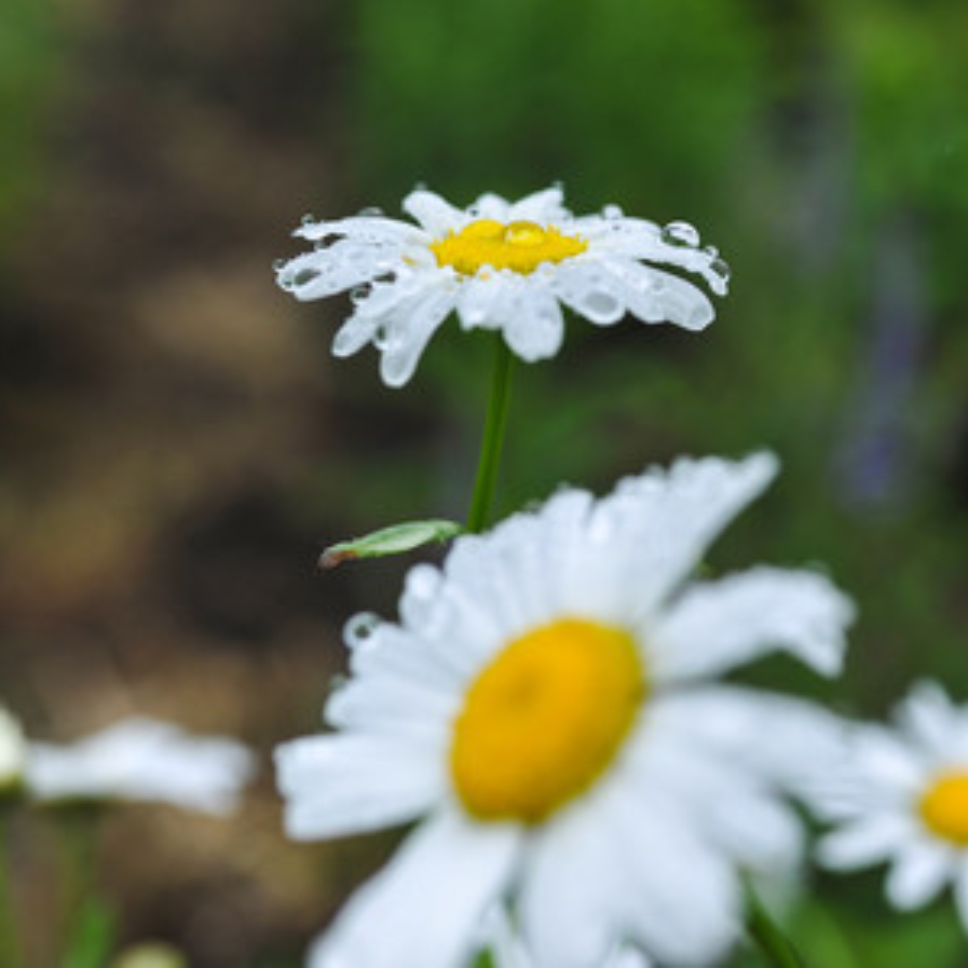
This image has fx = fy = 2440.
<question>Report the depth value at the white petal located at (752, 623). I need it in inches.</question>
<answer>around 7.9 in</answer>
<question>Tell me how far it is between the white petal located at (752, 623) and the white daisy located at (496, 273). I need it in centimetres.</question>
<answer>around 5.0 cm</answer>
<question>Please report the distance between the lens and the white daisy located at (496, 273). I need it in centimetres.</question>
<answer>around 23.3 cm</answer>
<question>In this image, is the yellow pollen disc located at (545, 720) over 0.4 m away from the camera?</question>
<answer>no</answer>
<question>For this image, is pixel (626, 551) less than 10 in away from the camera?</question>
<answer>yes</answer>
